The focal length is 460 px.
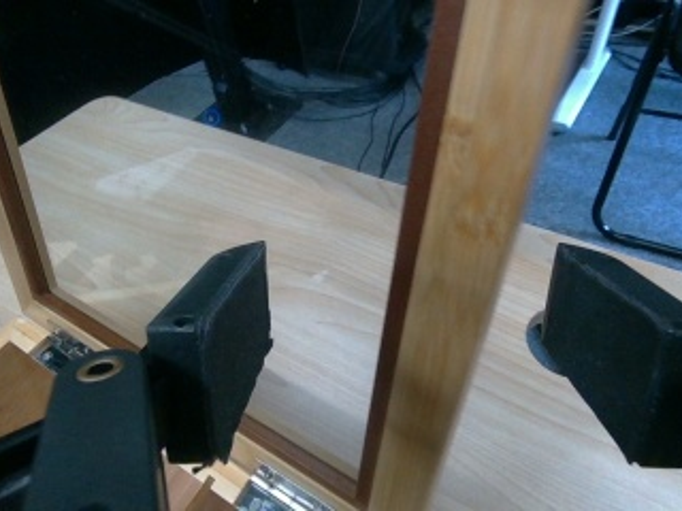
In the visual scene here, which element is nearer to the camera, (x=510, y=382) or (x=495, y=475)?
(x=495, y=475)

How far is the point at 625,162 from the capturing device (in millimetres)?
1204

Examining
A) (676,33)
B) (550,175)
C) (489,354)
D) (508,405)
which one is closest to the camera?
(508,405)

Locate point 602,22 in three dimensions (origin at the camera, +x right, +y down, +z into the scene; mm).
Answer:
(770, -689, 1322)

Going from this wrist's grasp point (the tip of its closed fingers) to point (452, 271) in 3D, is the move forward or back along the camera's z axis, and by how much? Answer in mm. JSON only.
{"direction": "back", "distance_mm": 30}

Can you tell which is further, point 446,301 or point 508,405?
point 508,405

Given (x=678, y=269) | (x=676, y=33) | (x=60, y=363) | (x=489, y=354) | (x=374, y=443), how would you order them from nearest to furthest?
1. (x=374, y=443)
2. (x=60, y=363)
3. (x=489, y=354)
4. (x=676, y=33)
5. (x=678, y=269)

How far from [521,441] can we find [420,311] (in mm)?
196

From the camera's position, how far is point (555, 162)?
4.066 ft

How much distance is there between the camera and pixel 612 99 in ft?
4.53

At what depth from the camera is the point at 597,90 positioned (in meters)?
1.42

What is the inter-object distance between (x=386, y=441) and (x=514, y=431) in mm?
146

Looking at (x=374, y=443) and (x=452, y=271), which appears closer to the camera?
(x=452, y=271)

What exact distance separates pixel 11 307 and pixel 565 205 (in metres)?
1.14

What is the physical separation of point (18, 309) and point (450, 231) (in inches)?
14.76

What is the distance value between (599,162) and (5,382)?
4.408 ft

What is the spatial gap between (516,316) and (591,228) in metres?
0.93

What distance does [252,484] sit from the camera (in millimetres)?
180

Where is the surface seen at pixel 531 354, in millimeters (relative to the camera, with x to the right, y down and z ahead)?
(115, 60, 274)

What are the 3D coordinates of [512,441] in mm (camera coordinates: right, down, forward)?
(93, 101, 246)

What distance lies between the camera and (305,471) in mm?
171

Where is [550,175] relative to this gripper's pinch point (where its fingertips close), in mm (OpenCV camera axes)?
(549, -221, 1102)

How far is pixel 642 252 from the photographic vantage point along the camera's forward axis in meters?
1.02

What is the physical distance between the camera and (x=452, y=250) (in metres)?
0.08

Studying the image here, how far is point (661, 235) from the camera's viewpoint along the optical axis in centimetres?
104.4

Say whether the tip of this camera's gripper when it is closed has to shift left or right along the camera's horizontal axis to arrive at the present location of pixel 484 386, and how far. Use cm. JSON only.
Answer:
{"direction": "right", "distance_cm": 7.0}

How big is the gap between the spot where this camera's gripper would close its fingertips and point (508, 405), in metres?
0.18
